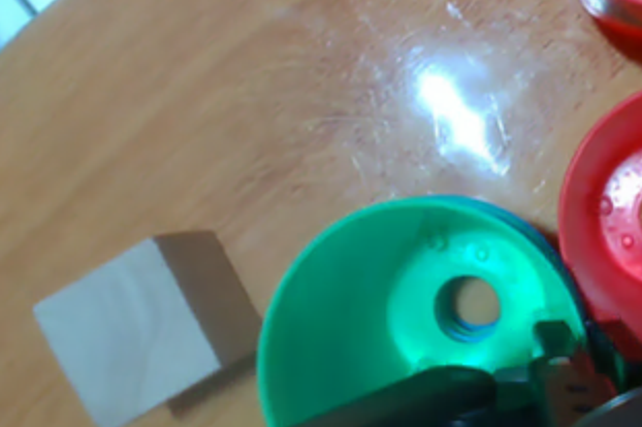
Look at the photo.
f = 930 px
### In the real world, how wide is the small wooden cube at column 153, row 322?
~0.064 meters

